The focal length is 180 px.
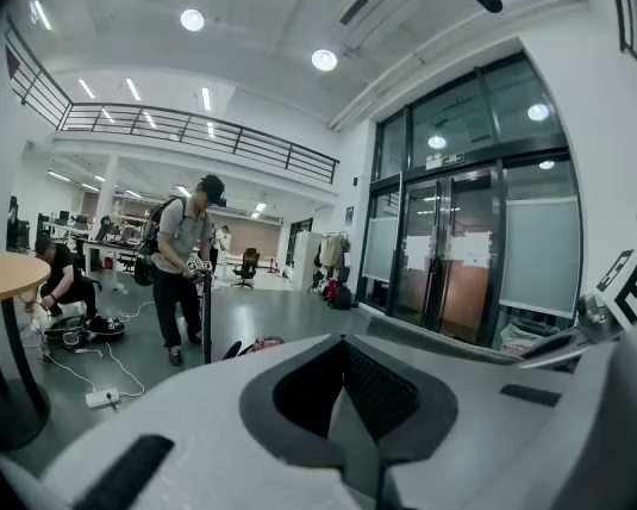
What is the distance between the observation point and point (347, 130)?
467.0cm

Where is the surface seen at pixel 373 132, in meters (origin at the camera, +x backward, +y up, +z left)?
(-3.853, 3.122, -1.333)

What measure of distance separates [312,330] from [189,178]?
4.744 m

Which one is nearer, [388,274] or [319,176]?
[388,274]

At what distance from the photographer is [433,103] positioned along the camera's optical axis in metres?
2.485

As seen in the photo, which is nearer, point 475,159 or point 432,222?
point 475,159

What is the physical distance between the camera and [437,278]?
232.1 cm

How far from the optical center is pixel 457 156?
1.979m

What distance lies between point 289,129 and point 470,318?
572.9cm

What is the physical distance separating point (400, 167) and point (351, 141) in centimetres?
188.1

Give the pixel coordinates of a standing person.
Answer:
(183, 268)

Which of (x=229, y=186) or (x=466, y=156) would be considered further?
(x=229, y=186)

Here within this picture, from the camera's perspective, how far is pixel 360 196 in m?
3.821

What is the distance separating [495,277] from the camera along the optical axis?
5.098ft

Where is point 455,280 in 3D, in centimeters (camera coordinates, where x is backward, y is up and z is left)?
(-206.3, -37.8, -188.9)

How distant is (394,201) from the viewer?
10.962 feet

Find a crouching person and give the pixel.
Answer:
(60,283)

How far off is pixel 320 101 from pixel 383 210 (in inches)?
144.96

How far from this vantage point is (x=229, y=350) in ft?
3.604
